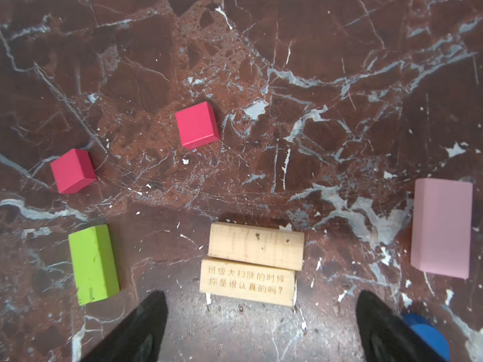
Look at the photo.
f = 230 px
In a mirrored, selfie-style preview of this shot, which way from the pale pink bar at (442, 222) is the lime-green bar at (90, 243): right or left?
right

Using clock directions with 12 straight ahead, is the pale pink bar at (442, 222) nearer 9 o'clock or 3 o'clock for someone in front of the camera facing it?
9 o'clock

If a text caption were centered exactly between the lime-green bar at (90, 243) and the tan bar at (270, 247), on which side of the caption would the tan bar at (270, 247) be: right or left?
right

